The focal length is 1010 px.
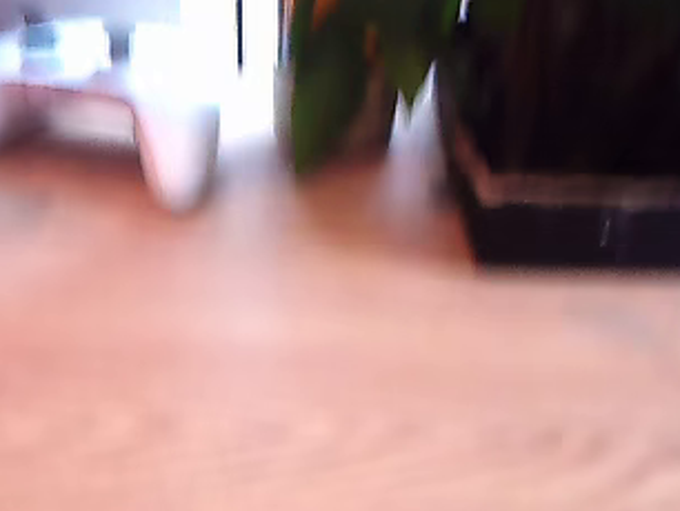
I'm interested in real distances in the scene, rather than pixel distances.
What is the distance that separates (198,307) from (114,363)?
0.05 metres

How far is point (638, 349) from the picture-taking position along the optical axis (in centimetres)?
39.2

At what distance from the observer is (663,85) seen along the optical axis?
1.572 feet

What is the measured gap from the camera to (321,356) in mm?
381

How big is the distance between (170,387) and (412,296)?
113 mm

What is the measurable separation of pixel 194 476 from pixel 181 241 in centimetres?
15.3

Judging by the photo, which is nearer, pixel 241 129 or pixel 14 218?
pixel 14 218

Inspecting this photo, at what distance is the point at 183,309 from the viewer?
40.4 cm

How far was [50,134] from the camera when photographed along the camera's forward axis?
54.6 centimetres

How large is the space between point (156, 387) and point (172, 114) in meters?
0.16

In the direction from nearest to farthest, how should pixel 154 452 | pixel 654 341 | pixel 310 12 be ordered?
1. pixel 154 452
2. pixel 654 341
3. pixel 310 12

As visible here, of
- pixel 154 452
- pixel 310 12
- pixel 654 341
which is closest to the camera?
pixel 154 452

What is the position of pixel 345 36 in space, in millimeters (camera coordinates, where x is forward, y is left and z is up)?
(474, -2, 99)

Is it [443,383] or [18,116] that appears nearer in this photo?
[443,383]

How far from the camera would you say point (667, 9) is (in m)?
0.41

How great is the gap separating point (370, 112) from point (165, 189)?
11.2 centimetres

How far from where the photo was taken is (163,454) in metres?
0.33

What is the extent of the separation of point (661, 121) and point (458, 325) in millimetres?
160

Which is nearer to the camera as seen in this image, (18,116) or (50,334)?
(50,334)

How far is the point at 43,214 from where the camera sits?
0.47 m

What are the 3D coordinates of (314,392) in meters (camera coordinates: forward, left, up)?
(0.362, 0.009, -0.049)

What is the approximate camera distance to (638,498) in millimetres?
322

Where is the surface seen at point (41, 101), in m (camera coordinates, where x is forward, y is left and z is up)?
(0.502, 0.147, 0.076)
